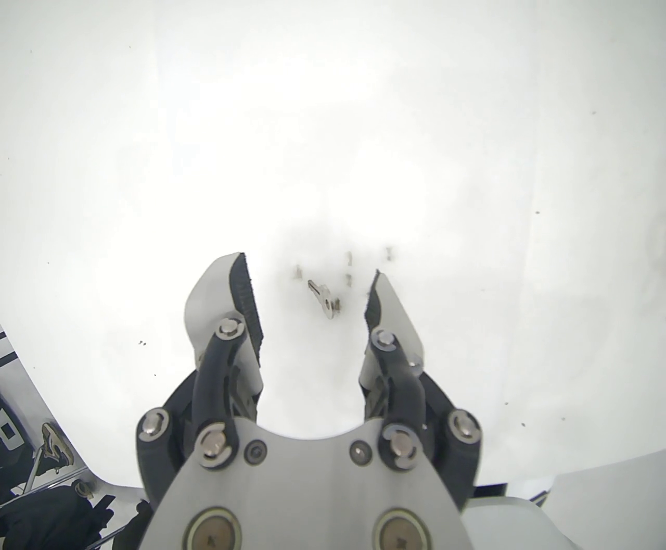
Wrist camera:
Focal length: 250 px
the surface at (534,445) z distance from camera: 181 mm.
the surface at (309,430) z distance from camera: 200 mm.
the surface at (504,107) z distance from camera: 120 mm.
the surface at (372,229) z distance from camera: 146 mm.
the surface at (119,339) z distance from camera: 198 mm.
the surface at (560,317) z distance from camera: 147 mm.
